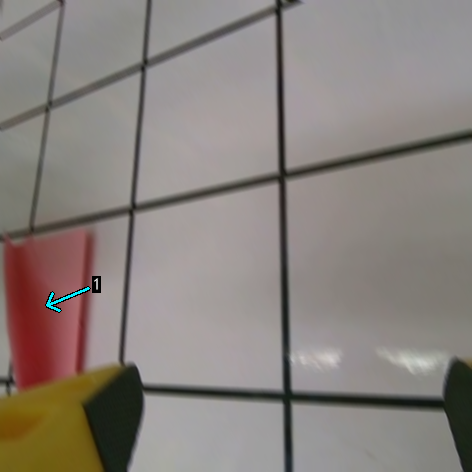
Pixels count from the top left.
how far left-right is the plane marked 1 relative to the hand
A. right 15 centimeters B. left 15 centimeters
B. left 15 centimeters
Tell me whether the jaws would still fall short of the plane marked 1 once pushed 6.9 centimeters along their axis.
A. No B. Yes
B. Yes
